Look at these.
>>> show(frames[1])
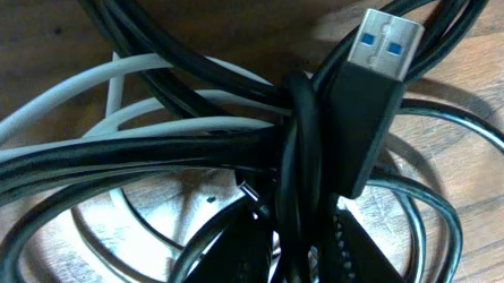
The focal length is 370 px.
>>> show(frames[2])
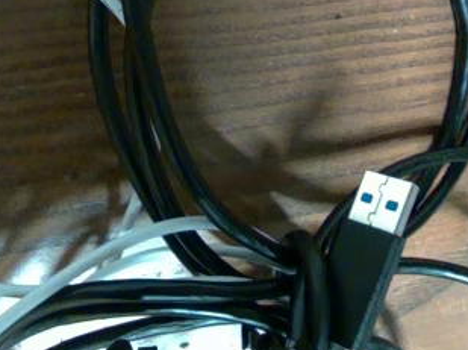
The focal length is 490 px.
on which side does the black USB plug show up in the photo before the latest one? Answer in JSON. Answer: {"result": "right"}
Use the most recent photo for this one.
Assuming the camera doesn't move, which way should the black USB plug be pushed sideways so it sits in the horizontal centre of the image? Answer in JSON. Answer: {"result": "left"}
